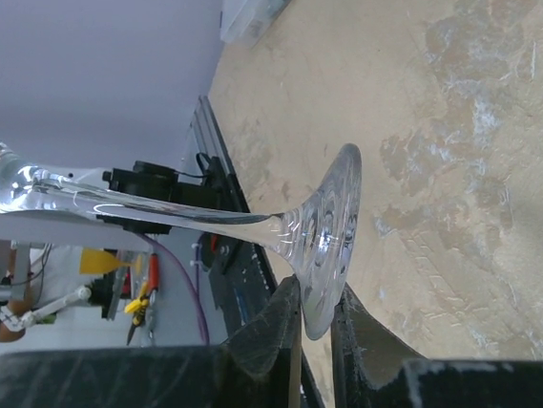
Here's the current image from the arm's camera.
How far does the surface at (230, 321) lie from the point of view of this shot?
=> The range from the camera to the surface at (230, 321) is 51.7 centimeters.
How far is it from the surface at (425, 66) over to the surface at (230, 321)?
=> As the crow flies, the surface at (425, 66) to the surface at (230, 321) is 37.4 centimeters.
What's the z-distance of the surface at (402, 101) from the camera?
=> The camera's distance to the surface at (402, 101) comes out to 29.1 centimeters.
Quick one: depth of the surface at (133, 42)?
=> From the viewpoint of this photo, the surface at (133, 42) is 72.6 centimeters away.
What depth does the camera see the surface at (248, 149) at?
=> The z-distance from the camera to the surface at (248, 149) is 55.1 centimeters.
